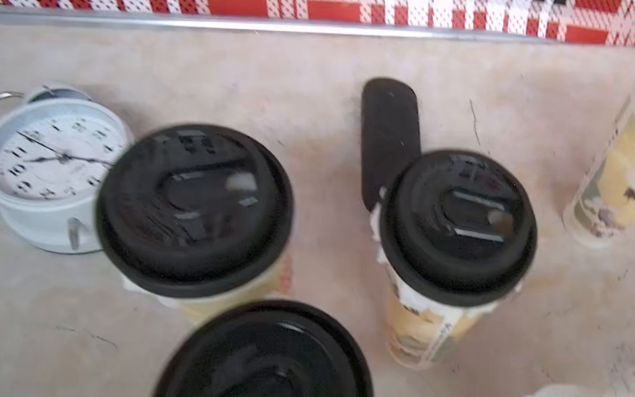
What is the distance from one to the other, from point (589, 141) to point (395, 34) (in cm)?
27.9

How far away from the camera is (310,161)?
484 mm

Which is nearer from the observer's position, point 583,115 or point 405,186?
point 405,186

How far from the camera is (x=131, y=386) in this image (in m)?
0.371

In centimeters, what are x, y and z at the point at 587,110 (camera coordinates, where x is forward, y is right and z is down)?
(52.1, 34.1, -11.0)

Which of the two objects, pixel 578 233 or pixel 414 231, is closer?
pixel 414 231

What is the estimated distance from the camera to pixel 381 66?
560mm

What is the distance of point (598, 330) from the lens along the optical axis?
364 millimetres

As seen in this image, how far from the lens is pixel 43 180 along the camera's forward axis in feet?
1.392

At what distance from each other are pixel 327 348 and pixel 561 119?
464mm

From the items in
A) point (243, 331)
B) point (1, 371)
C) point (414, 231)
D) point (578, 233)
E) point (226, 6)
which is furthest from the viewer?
point (226, 6)

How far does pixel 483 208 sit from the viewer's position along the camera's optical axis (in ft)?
0.746

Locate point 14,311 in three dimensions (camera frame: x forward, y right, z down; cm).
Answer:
(41.0, -22.1, 8.6)

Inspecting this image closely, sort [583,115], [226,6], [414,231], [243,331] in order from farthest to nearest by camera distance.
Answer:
[226,6], [583,115], [414,231], [243,331]

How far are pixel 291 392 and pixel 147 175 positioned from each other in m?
0.119

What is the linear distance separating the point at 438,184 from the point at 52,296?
13.03 inches

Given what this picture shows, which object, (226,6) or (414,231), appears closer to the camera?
(414,231)

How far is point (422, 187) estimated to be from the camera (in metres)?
0.232

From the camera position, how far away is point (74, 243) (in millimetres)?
400

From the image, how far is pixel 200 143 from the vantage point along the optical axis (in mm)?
251

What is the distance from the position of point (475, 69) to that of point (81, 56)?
42.5 cm

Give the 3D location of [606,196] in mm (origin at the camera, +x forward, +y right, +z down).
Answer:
(358, 259, -6)

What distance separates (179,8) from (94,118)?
0.239 metres
